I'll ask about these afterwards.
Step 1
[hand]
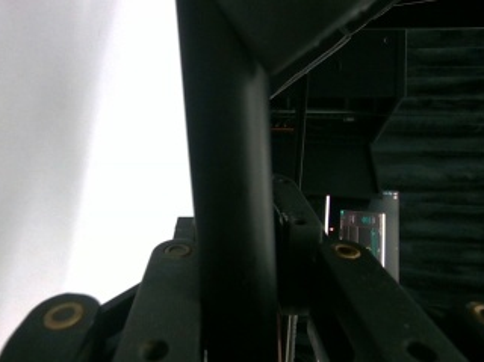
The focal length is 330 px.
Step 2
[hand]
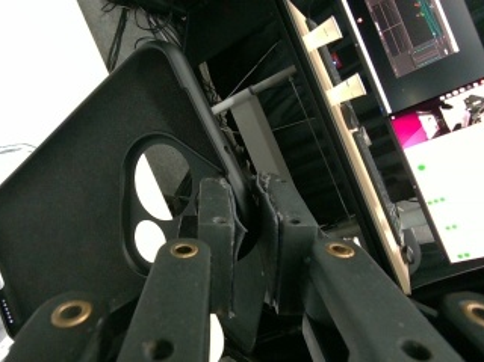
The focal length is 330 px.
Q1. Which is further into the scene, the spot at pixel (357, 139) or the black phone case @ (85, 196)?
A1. The spot at pixel (357, 139)

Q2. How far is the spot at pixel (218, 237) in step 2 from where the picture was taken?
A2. 3.0 inches

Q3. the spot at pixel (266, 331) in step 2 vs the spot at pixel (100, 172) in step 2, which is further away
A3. The spot at pixel (266, 331) in step 2

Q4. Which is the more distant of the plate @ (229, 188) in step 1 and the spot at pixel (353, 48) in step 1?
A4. The spot at pixel (353, 48) in step 1

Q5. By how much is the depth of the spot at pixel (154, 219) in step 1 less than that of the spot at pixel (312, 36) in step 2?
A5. 31.6 inches

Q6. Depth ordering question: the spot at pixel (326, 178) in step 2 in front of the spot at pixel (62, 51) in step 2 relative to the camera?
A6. No

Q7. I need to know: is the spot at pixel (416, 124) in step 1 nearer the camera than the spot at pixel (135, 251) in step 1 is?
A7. No

